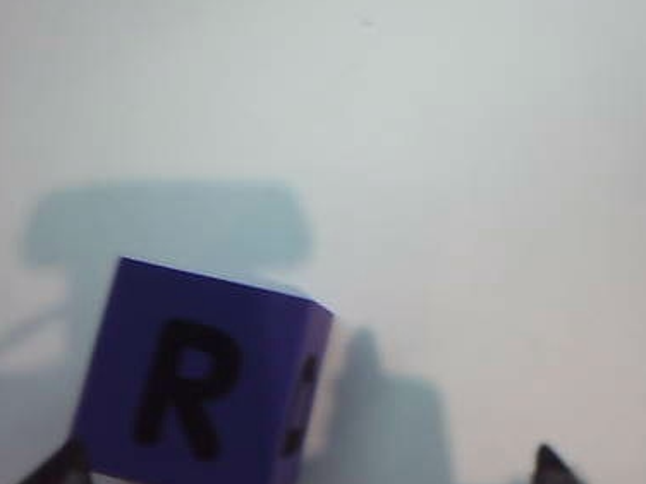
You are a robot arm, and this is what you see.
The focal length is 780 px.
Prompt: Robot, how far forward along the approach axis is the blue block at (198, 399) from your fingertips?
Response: 6.9 cm

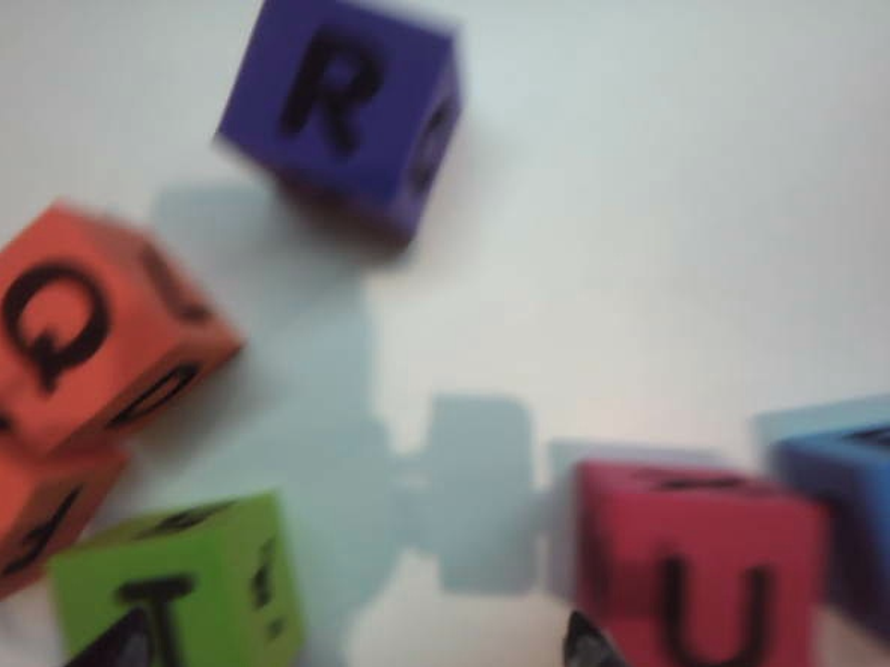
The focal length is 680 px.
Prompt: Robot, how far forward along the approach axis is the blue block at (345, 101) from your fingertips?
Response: 11.7 cm

